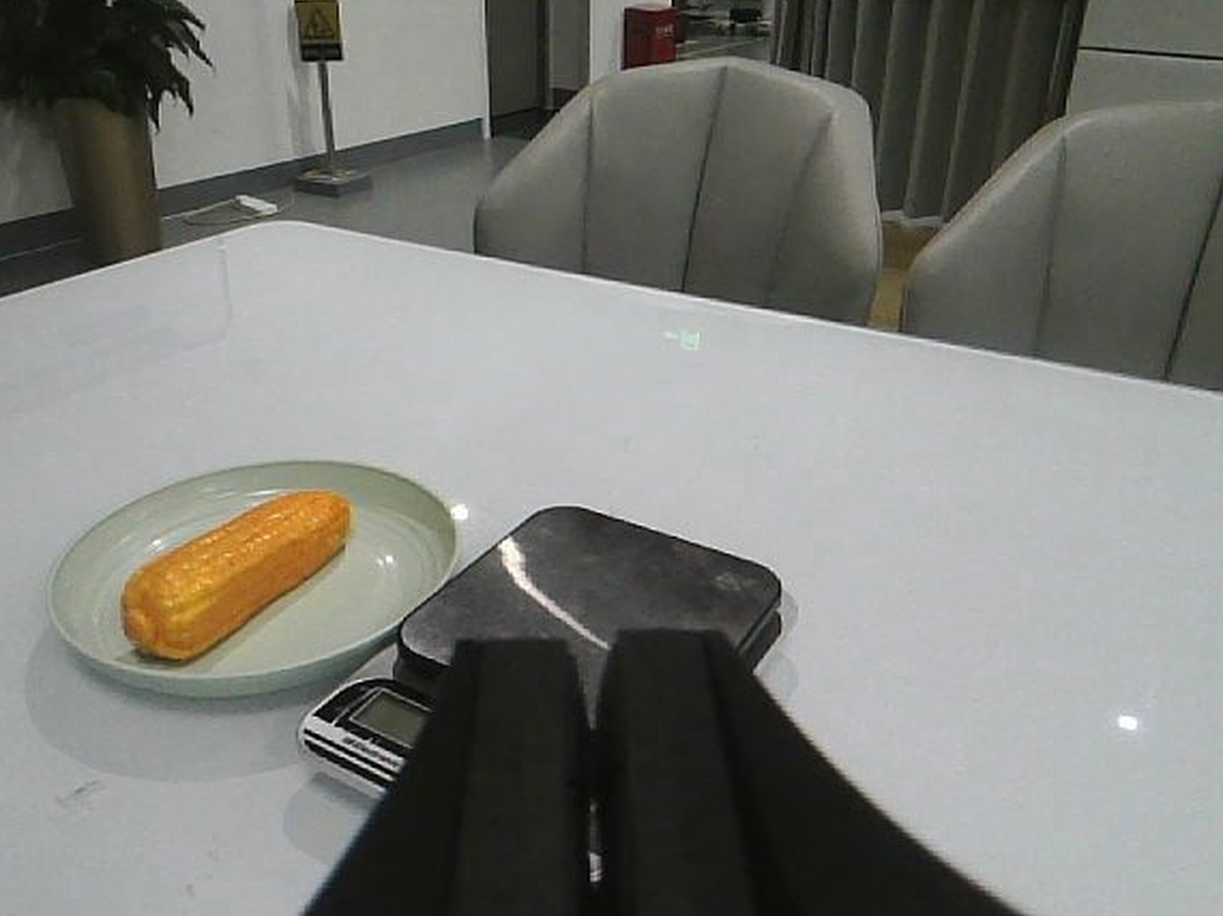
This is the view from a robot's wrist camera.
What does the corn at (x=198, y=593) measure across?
45 mm
